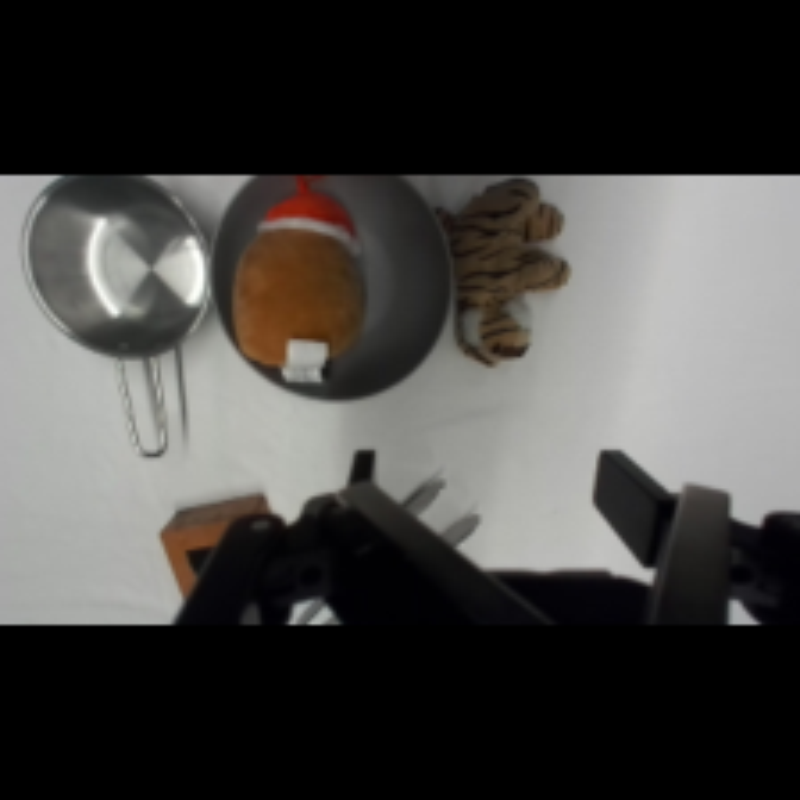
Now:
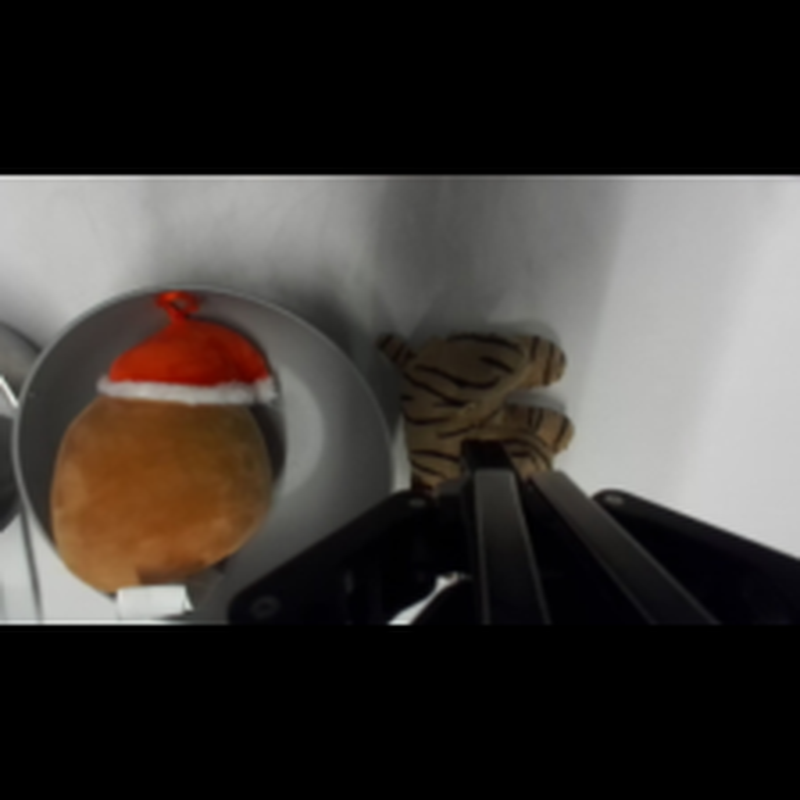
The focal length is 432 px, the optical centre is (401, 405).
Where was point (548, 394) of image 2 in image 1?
[550, 249]
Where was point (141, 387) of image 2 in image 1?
[292, 220]
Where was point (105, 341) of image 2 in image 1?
[261, 198]
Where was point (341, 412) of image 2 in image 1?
[407, 263]
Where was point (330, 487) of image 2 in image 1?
[399, 323]
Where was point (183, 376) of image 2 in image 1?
[316, 216]
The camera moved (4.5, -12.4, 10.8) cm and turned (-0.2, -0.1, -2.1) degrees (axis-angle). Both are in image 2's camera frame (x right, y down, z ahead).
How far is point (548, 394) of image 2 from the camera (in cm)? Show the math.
Same point in image 1: (550, 249)
Lens distortion: small
With the camera's turn undone = (550, 249) rotated by (0.2, 0.1, 2.1) degrees = (557, 253)
Shift in y = 253 − 394 = -141 px
Pixels from centre = 253 − 405 = -152 px
Depth = (focal length × move down − pixels from centre × move ahead) ÷ shift = (432 × (-12.4) − (-152) × 10.8) ÷ (-141) = (-5356.8 − (-1641.6)) ÷ (-141) = -3715.2 ÷ (-141) = 26.3 cm
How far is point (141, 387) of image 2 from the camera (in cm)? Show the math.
Same point in image 1: (292, 220)
Lens distortion: small
With the camera's turn undone = (292, 220) rotated by (0.2, 0.1, 2.1) degrees = (300, 214)
Shift in y = 214 − 387 = -173 px
Pixels from centre = 214 − 405 = -191 px
Depth = (focal length × move down − pixels from centre × move ahead) ÷ shift = (432 × (-12.4) − (-191) × 10.8) ÷ (-173) = (-5356.8 − (-2062.8)) ÷ (-173) = -3294 ÷ (-173) = 19.0 cm
